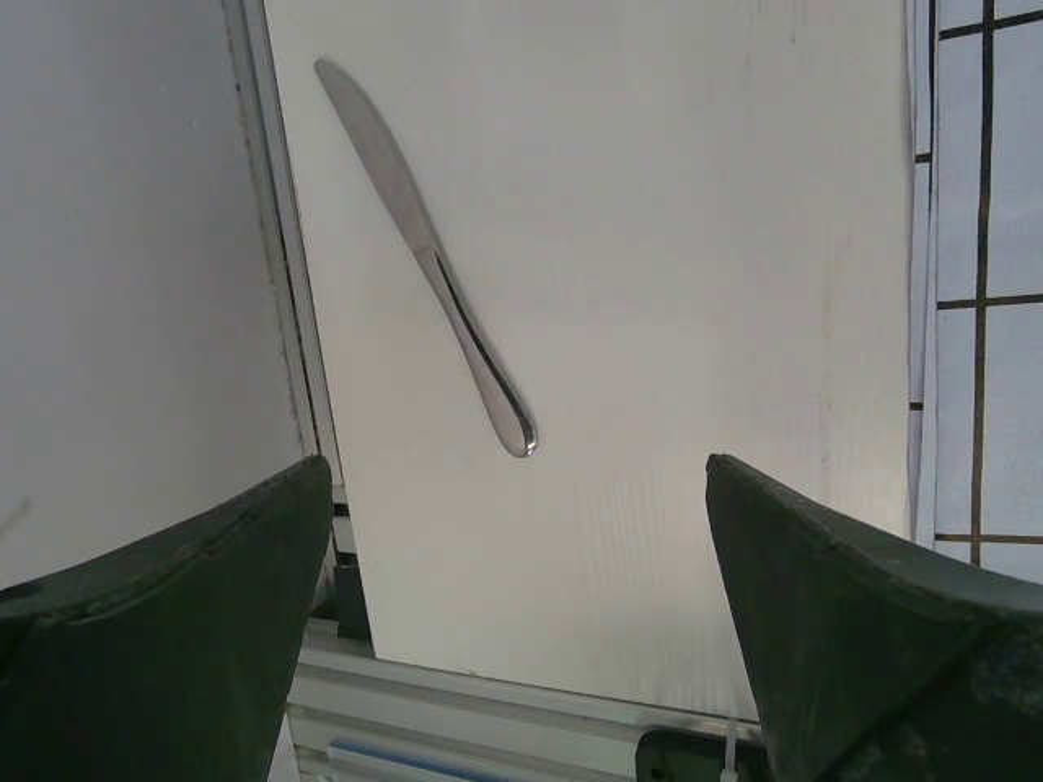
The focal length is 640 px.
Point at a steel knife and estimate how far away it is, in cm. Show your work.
Position in the image: (432, 261)
Opposite edges: (335, 64), (530, 455)
Apparent span = √((530 − 335)² + (455 − 64)²) = 437 px
Real span ≈ 18.9 cm
Depth = focal length × real span / apparent span = 640 × 18.9 / 437 = 27.7 cm
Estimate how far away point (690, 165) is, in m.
0.227
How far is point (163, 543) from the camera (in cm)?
9.4
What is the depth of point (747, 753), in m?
0.272
